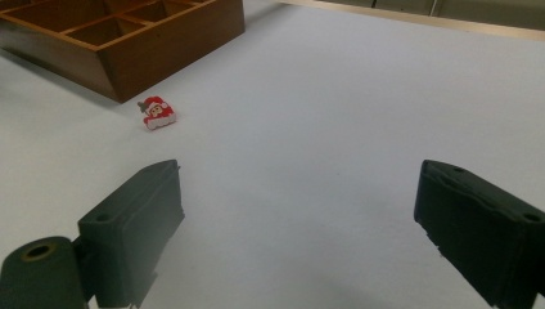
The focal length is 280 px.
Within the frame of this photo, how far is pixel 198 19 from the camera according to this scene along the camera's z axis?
29.5 cm

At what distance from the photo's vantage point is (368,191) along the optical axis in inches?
6.76

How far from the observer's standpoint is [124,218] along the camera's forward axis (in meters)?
0.063

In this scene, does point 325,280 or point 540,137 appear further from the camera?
point 540,137

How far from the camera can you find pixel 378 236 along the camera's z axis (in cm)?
15.0

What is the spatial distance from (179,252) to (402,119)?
0.186 meters

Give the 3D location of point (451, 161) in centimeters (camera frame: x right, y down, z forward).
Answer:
(12.0, 0.5, 18.5)

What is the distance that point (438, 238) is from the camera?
0.271 ft

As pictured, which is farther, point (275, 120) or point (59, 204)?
point (275, 120)

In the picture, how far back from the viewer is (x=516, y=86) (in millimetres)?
243

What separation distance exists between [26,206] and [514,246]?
24.0 centimetres

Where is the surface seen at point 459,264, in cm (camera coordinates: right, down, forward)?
(5.1, 3.0, 7.6)

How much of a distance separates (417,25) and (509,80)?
0.147m

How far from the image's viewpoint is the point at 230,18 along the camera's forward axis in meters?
0.336

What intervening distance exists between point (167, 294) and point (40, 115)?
222 mm

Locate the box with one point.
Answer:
[129, 32]

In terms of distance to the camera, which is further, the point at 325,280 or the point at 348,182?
the point at 348,182

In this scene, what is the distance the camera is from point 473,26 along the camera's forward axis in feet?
1.299
